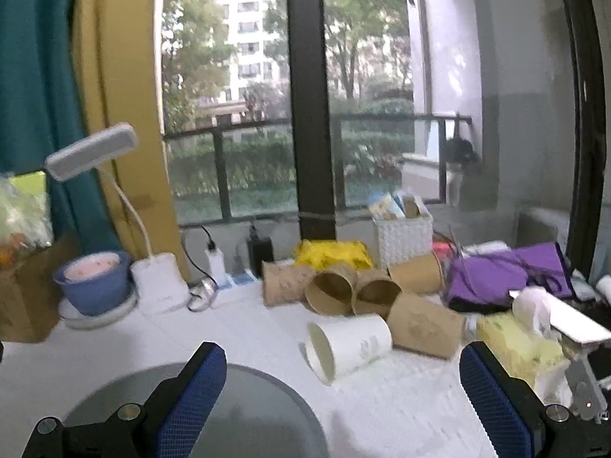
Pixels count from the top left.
Operator: Dragging both straight at the camera, does the yellow tissue pack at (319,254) reach it after the white paper cup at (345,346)?
A) yes B) no
Robot: A
Operator: Judging sizes from this photo as if everything were the same distance away, would you overestimate or underestimate the size of the yellow tissue pack relative to the white paper cup?
A) overestimate B) underestimate
Robot: B
